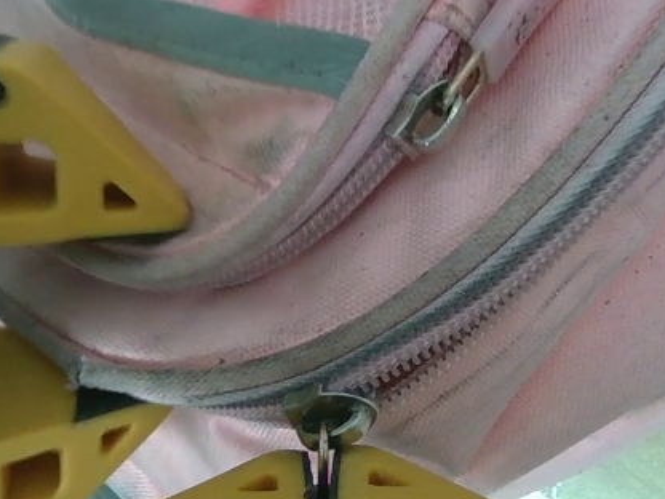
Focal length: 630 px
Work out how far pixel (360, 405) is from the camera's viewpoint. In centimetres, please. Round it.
9
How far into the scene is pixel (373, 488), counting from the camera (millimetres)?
78
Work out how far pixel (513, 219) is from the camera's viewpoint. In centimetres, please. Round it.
8
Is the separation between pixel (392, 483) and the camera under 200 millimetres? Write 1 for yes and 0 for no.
1
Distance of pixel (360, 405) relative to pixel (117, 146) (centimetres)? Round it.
5
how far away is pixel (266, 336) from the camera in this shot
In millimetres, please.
96
